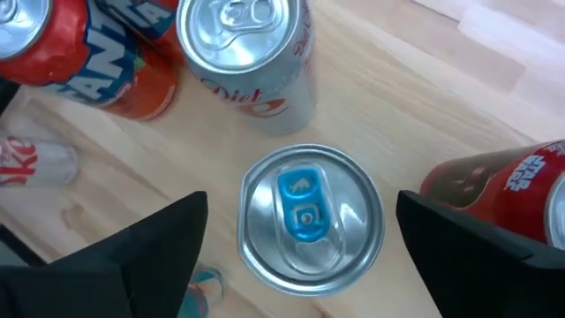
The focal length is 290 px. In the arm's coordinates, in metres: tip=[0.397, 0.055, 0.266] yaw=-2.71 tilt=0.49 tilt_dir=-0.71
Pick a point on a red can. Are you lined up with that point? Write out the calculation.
Red can: pixel (507, 199)
Going straight down, the gripper lands at: (311, 207)
Error right in the image ~ 0.076 m
Error up in the image ~ 0.002 m
Image right, in the arm's axes = (cos(yaw), sin(yaw)) = (cos(-2.71), sin(-2.71)) = (-0.908, -0.418)
Image up, in the arm's axes = (-sin(yaw), cos(yaw)) = (0.418, -0.908)
Move = error right * image right + error up * image up = 0.076 * (-0.908, -0.418) + 0.002 * (0.418, -0.908) = (-0.068, -0.034) m
Goal = tip + move = (0.397, 0.055) + (-0.068, -0.034) = (0.329, 0.021) m
Length of the move = sqrt((-0.068)**2 + (-0.034)**2) = 0.076 m
Lined up (within 0.02 m)? 0.076 >= 0.02, so no
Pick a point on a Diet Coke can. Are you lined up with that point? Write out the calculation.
Diet Coke can: pixel (249, 54)
Going straight down, the gripper lands at: (311, 207)
Error right in the image ~ -0.025 m
Error up in the image ~ 0.062 m
Image right, in the arm's axes = (cos(yaw), sin(yaw)) = (cos(-2.71), sin(-2.71)) = (-0.908, -0.418)
Image up, in the arm's axes = (-sin(yaw), cos(yaw)) = (0.418, -0.908)
Move = error right * image right + error up * image up = -0.025 * (-0.908, -0.418) + 0.062 * (0.418, -0.908) = (0.049, -0.046) m
Goal = tip + move = (0.397, 0.055) + (0.049, -0.046) = (0.446, 0.009) m
Length of the move = sqrt(0.049**2 + (-0.046)**2) = 0.067 m
Lined up (within 0.02 m)? 0.067 >= 0.02, so no
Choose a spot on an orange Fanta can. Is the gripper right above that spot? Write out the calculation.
Orange Fanta can: pixel (93, 53)
Going straight down, the gripper lands at: (311, 207)
Error right in the image ~ -0.123 m
Error up in the image ~ 0.081 m
Image right, in the arm's axes = (cos(yaw), sin(yaw)) = (cos(-2.71), sin(-2.71)) = (-0.908, -0.418)
Image up, in the arm's axes = (-sin(yaw), cos(yaw)) = (0.418, -0.908)
Move = error right * image right + error up * image up = -0.123 * (-0.908, -0.418) + 0.081 * (0.418, -0.908) = (0.146, -0.022) m
Goal = tip + move = (0.397, 0.055) + (0.146, -0.022) = (0.543, 0.033) m
Length of the move = sqrt(0.146**2 + (-0.022)**2) = 0.148 m
Lined up (within 0.02 m)? 0.148 >= 0.02, so no
